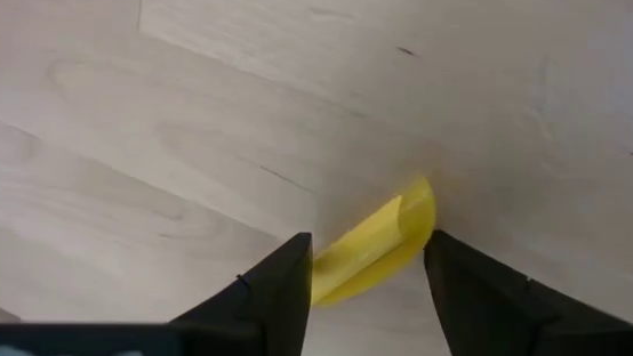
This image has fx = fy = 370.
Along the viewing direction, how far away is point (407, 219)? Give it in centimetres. 9.7 centimetres
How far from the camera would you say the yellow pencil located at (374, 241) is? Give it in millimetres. 98 millimetres
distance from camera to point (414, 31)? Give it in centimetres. 8.5 centimetres
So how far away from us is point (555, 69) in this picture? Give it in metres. 0.080 metres
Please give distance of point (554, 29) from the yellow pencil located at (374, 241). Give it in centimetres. 6.4 centimetres
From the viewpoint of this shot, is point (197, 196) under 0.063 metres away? Nope
